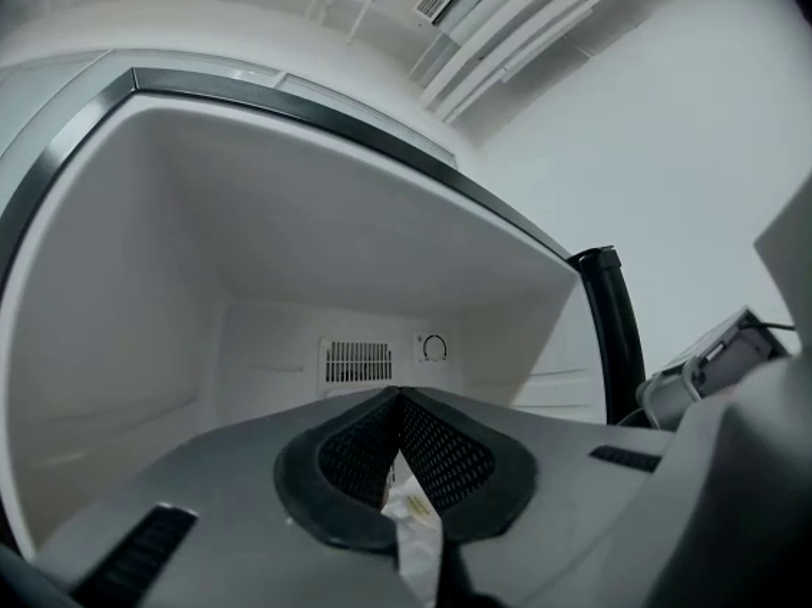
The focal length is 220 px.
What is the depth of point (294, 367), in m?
0.21
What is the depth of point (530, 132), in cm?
104.6
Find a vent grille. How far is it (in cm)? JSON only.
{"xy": [360, 360], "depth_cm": 25.7}
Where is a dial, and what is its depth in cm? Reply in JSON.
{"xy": [433, 347], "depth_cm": 32.0}
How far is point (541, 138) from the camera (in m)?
0.98
